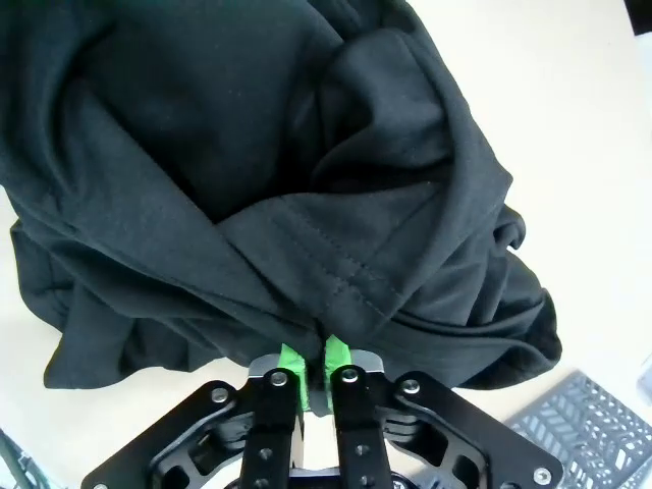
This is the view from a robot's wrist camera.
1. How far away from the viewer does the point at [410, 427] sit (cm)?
9.7cm.
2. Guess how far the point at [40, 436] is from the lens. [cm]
19.9cm.
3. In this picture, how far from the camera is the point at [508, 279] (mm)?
165mm.
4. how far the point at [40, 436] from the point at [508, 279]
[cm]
33.4cm.
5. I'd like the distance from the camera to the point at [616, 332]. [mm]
291mm.
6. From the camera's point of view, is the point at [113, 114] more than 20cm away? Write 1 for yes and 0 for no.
0
